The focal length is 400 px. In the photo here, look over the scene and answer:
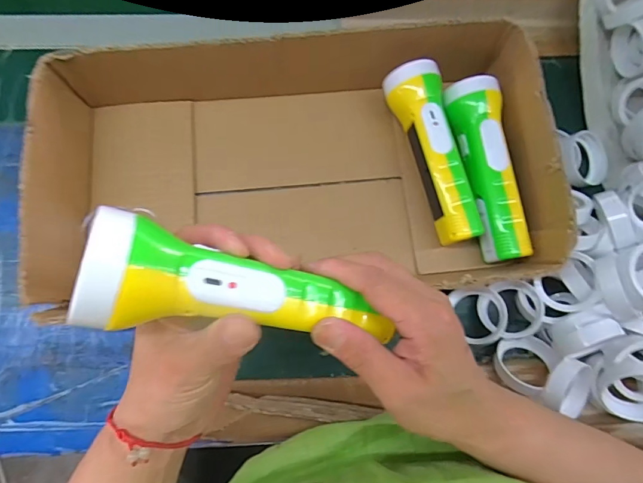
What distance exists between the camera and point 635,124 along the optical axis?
410 mm

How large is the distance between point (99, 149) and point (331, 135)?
232mm

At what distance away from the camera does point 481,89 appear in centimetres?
37.5

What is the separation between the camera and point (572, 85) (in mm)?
447

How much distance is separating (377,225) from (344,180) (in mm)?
57

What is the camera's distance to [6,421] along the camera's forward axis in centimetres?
35.2

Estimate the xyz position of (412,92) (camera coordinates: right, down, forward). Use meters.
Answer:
(0.085, -0.139, 0.374)

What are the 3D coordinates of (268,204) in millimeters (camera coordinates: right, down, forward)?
(-53, -37, 400)

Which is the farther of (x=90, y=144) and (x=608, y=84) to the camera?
(x=608, y=84)

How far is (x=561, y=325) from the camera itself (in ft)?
1.14

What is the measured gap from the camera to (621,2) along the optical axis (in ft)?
1.47

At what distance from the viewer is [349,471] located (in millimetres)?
246

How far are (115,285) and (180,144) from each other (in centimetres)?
27.6

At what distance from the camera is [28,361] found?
0.36 m

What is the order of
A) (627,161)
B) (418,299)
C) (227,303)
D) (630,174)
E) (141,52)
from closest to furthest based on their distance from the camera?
(227,303) → (418,299) → (141,52) → (630,174) → (627,161)

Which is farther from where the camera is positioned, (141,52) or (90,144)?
(90,144)

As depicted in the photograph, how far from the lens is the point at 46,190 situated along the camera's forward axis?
336 mm

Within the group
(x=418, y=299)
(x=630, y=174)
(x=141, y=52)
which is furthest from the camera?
(x=630, y=174)

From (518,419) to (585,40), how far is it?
0.42 m

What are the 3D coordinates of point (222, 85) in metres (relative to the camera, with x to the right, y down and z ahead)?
(-0.097, -0.154, 0.394)

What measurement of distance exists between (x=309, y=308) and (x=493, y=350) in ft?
0.78

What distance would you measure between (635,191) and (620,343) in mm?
140

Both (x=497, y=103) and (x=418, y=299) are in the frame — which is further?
(x=497, y=103)
